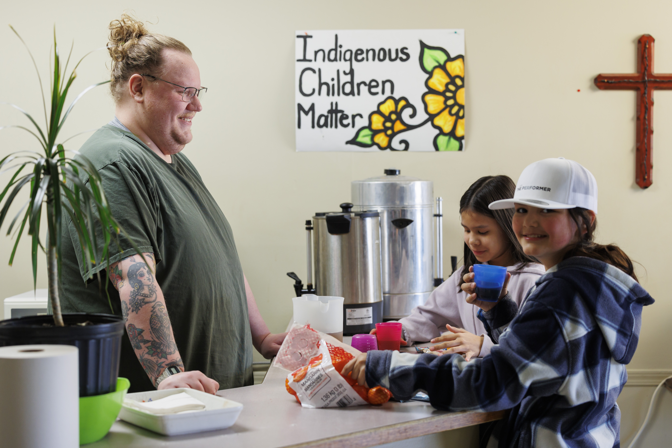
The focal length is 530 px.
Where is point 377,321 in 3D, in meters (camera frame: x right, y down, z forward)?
(0.14, 0.33, 1.82)

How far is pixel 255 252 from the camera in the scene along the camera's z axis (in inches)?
95.7

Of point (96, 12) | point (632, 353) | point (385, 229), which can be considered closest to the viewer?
point (632, 353)

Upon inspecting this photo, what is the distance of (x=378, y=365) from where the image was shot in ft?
3.20

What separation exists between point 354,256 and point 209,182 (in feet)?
3.11

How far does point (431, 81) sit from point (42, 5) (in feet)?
5.75

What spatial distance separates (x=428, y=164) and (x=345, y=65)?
1.92 feet

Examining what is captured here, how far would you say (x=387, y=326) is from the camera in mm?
1417

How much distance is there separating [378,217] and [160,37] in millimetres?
885

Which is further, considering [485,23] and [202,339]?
[485,23]

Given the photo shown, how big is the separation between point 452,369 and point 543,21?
2.04 meters

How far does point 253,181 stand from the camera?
2.42 metres

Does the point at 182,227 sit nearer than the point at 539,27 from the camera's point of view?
Yes

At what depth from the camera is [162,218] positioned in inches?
49.1

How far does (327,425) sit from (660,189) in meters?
2.24

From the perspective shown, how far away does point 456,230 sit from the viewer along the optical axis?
245 cm

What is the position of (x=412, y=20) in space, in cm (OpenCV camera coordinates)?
(35, -92, 241)

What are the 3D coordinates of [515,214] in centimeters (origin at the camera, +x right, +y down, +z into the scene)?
(37, -2, 108)

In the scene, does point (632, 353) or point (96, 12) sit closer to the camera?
point (632, 353)

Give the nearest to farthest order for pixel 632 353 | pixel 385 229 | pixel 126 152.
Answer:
pixel 632 353
pixel 126 152
pixel 385 229

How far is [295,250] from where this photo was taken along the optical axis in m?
2.44

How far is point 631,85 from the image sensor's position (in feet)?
7.96

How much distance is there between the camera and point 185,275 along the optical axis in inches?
49.4
